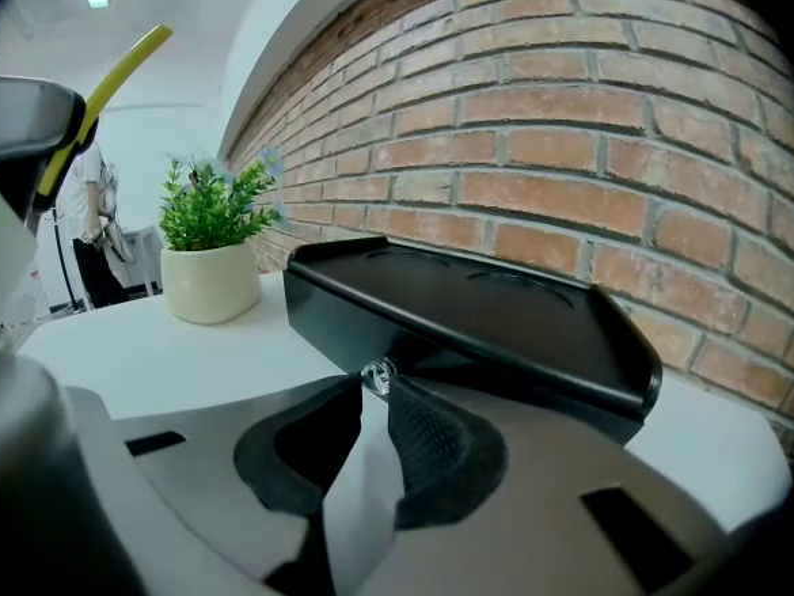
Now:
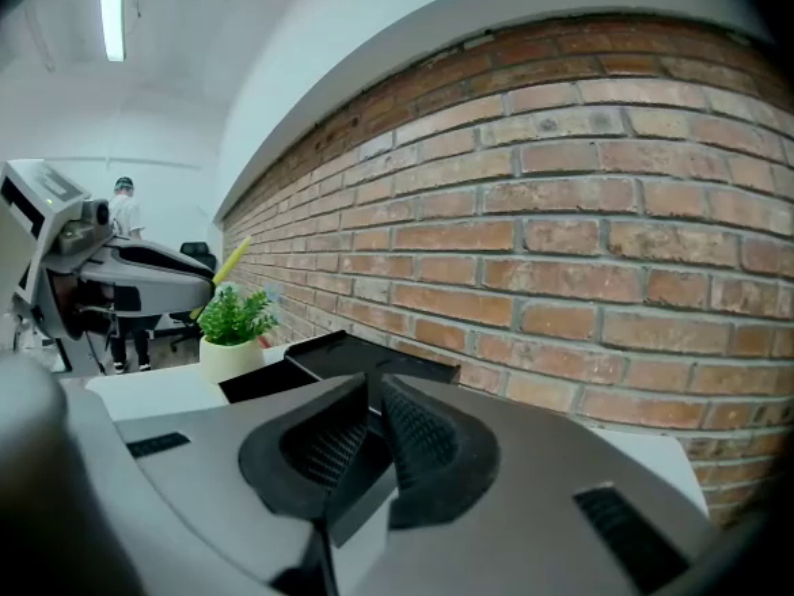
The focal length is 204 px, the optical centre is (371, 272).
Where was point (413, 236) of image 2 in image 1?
[495, 103]
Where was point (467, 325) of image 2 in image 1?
[582, 232]
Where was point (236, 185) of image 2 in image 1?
[239, 106]
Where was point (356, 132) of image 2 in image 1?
[397, 5]
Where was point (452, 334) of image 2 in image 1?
[557, 246]
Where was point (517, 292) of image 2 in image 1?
[652, 189]
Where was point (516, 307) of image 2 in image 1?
[650, 210]
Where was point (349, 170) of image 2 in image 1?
[388, 44]
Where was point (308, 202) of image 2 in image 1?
[327, 97]
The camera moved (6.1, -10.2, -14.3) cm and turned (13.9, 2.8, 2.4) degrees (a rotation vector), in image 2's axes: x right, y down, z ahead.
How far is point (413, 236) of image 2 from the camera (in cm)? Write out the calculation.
Same point in image 1: (495, 103)
Lens distortion: too large to triangulate
Depth by eye ≈ 39.8 cm
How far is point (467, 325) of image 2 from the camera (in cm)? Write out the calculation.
Same point in image 1: (582, 232)
Lens distortion: too large to triangulate
Depth by eye ≈ 32.5 cm
